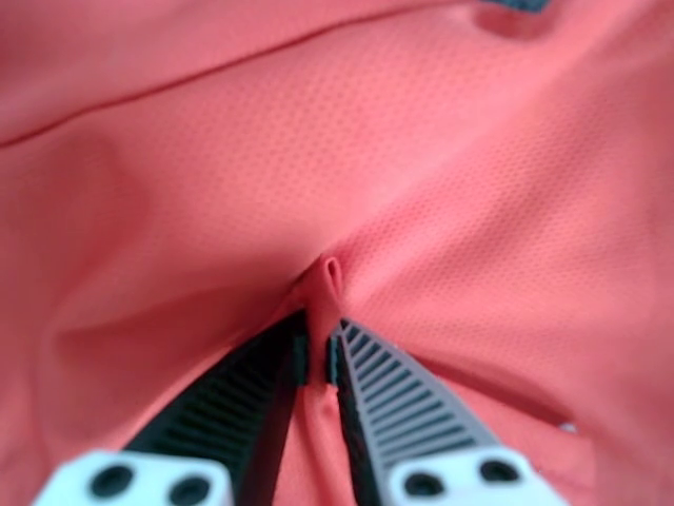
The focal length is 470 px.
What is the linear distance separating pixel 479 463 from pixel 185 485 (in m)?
0.05

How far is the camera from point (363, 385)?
0.323ft

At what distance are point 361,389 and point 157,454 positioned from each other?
0.04m

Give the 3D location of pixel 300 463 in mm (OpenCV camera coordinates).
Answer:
(-11, 61, 140)

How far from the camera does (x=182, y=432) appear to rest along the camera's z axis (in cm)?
8.5

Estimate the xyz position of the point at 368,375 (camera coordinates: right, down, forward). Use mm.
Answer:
(7, 26, 101)

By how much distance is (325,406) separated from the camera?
0.13 m

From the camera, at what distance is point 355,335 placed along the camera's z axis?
0.12m

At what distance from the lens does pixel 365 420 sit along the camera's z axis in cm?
8.9

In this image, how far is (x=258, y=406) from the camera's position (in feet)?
0.31

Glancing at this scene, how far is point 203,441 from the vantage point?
8.4 centimetres

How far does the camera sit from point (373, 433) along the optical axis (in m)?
0.09

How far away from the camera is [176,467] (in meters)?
0.07

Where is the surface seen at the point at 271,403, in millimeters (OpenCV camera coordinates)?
(-14, 31, 98)
